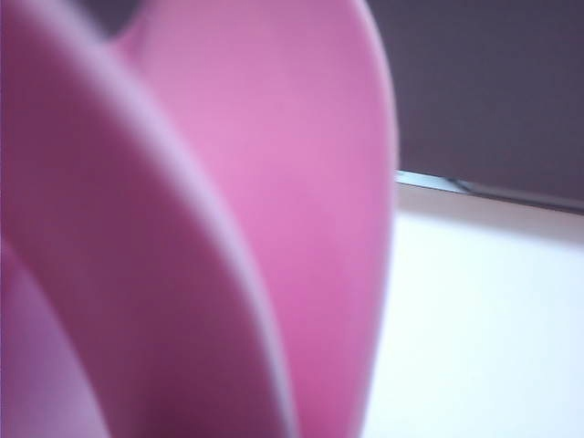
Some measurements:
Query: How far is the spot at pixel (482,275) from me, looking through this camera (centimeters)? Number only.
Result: 39.1
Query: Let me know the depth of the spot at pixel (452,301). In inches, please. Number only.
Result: 13.7
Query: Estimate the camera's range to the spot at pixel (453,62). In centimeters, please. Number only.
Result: 48.8
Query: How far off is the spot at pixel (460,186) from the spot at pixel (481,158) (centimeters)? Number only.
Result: 6.6
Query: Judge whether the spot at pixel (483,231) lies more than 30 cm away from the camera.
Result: yes
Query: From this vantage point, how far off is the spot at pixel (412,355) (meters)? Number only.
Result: 0.288
